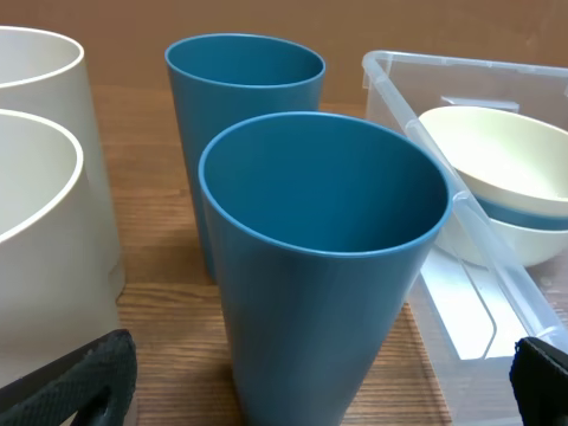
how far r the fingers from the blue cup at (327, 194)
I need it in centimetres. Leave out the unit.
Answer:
11.2
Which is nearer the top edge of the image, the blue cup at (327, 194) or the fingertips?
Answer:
the blue cup at (327, 194)
